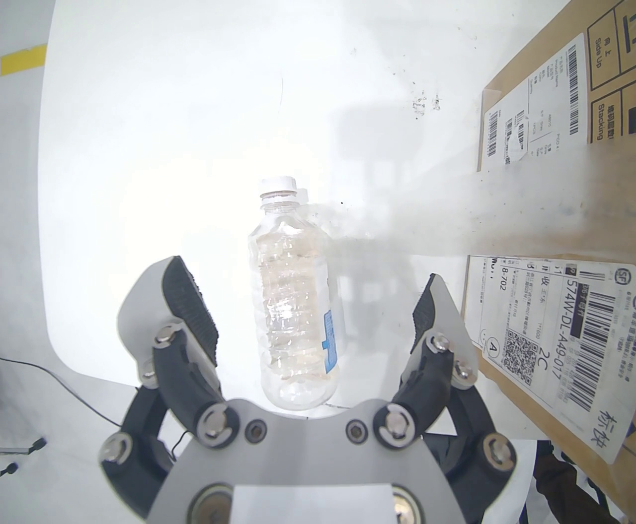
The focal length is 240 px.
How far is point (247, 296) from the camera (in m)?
0.240
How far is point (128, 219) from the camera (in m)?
0.243
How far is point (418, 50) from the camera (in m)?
0.193
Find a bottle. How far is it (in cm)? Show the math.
Pixel: (288, 262)
Edge pixels: (282, 176), (302, 409)
Size in the image = √((302 − 282)² + (409 − 176)²) = 234 px
Actual size ≈ 17.8 cm
Distance from the camera = focal length × actual size / size in the image = 240 × 17.8 / 234 = 18.3 cm
